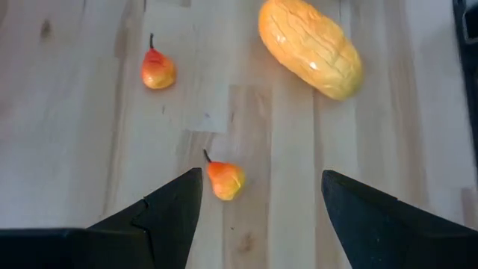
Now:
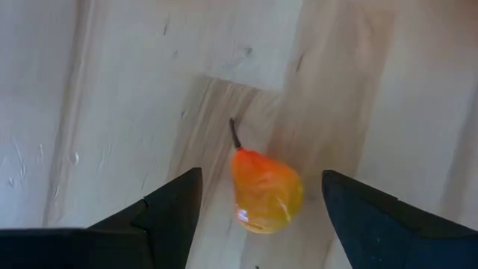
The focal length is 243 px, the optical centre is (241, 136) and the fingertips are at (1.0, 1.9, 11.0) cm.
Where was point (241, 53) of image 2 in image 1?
[204, 117]
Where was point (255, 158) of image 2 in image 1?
[220, 164]
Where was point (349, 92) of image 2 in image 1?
[258, 129]
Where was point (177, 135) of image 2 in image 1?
[176, 162]
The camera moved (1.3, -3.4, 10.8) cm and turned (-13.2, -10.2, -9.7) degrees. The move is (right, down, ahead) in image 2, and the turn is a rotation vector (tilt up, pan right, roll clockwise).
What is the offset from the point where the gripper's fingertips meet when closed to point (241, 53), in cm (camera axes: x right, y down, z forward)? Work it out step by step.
Match in image 1: (204, 117)
Lens distortion: small
Corrected for the turn = (204, 117) rotated by (13.2, 10.2, 9.7) degrees = (256, 57)
Parallax in x = 256 - 241 = 15 px
Pixels from centre = 256 - 241 = 15 px
Depth = (focal length × move right - pixels from centre × move ahead) / parallax = (243 × 1.3 - 15 × 10.8) / 15 = (315.9 - 162) / 15 = 153.9 / 15 = 10.3 cm
Right of the camera = (x - centre x) × depth / focal length = (241 - 241) × 10.3 / 243 = 0.0 cm
Down from the camera = (y - centre y) × depth / focal length = (53 - 136) × 10.3 / 243 = -3.5 cm
From the fingertips = (right, down, depth) - fingertips = (0.0, -3.5, 10.3) - (1.0, 1.9, 11.0) = (-1.0, -5.4, -0.7) cm
Between the fingers? no
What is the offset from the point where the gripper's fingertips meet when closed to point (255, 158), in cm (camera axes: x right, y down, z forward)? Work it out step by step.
Match in image 1: (220, 164)
Lens distortion: small
Corrected for the turn = (220, 164) rotated by (13.2, 10.2, 9.7) degrees = (264, 108)
Parallax in y = 108 - 158 = -50 px
Pixels from centre = 108 - 136 = -28 px
Depth = (focal length × move down - pixels from centre × move ahead) / parallax = (243 × (-3.4) - (-28) × 10.8) / (-50) = (-826.2 - (-302.4)) / (-50) = -523.8 / (-50) = 10.5 cm
Right of the camera = (x - centre x) × depth / focal length = (255 - 241) × 10.5 / 243 = 0.6 cm
Down from the camera = (y - centre y) × depth / focal length = (158 - 136) × 10.5 / 243 = 1.0 cm
From the fingertips = (right, down, depth) - fingertips = (0.6, 1.0, 10.5) - (1.0, 1.9, 11.0) = (-0.4, -0.9, -0.5) cm
Between the fingers? maybe
